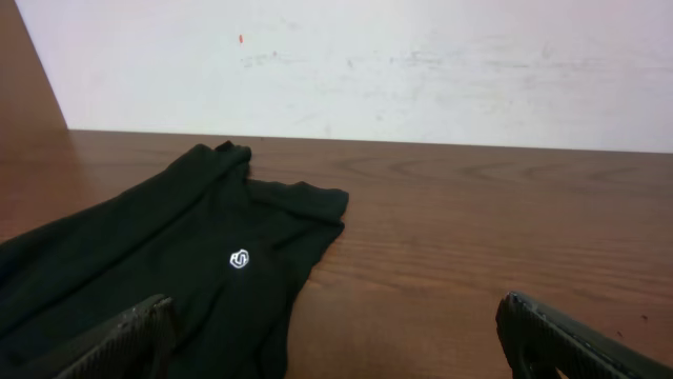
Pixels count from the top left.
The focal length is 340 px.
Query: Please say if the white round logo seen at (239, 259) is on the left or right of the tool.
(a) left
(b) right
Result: a
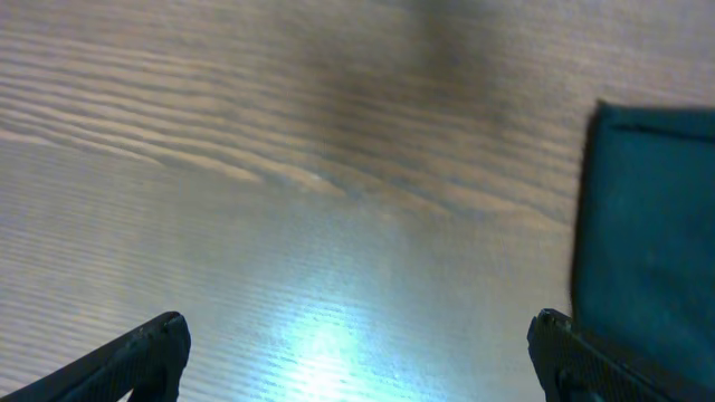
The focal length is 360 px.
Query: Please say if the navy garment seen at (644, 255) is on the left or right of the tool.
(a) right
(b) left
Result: a
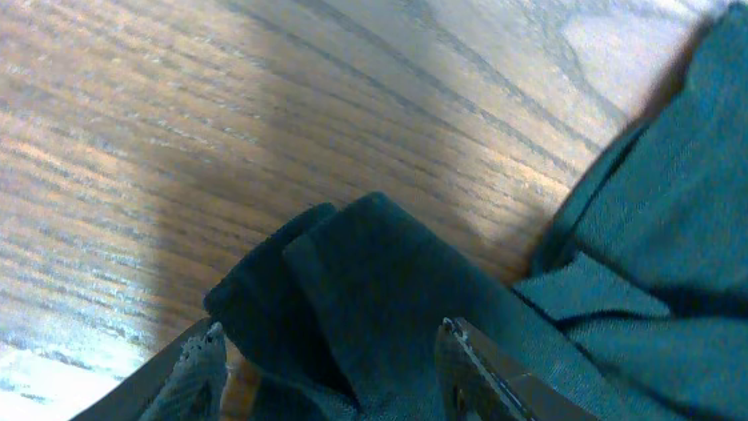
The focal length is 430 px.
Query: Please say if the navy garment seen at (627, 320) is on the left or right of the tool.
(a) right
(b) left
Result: a
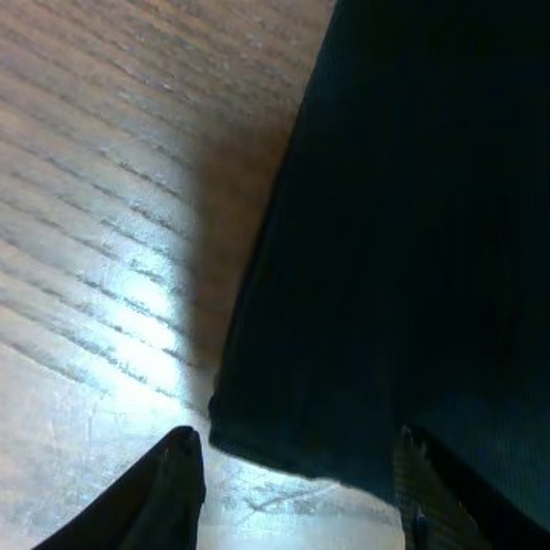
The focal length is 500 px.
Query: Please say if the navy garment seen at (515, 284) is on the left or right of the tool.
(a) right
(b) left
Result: a
